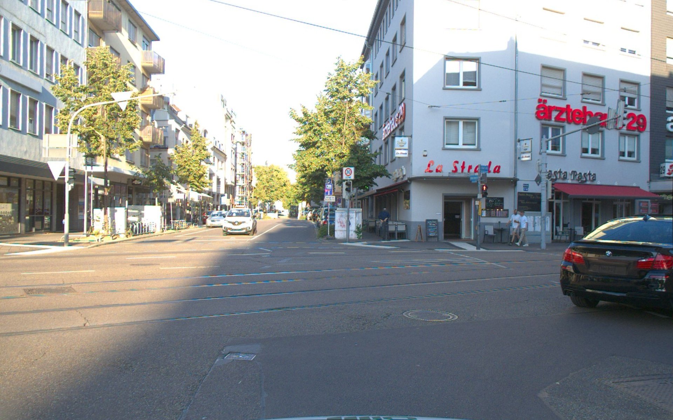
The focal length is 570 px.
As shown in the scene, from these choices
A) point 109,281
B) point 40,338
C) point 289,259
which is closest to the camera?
point 40,338

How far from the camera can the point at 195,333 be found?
6.81m

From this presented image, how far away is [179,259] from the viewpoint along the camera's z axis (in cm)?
1731

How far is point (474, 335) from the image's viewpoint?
22.6ft

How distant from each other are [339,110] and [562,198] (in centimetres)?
1373

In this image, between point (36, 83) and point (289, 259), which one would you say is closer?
point (289, 259)

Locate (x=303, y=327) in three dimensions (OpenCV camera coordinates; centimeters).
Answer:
(-49, 147, 723)

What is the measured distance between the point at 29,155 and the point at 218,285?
22.6m

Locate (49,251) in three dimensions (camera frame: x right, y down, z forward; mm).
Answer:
(-10757, 1593, 20857)

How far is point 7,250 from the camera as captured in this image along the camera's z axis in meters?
20.5

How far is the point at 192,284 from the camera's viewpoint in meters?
11.3

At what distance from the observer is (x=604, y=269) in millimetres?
7821

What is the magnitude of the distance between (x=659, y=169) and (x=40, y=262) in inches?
1385

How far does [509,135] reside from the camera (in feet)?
100.0

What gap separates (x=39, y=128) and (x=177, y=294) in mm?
24594

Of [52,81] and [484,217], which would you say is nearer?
[52,81]

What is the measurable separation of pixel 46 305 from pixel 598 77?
33.2m

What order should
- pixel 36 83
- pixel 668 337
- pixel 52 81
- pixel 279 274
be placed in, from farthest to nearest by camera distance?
1. pixel 36 83
2. pixel 52 81
3. pixel 279 274
4. pixel 668 337

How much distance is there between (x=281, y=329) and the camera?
7.00m

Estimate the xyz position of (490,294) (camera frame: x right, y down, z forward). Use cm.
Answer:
(269, 153, 1028)

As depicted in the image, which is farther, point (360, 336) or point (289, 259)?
point (289, 259)

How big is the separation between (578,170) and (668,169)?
275 inches

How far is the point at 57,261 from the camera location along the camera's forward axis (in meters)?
16.8
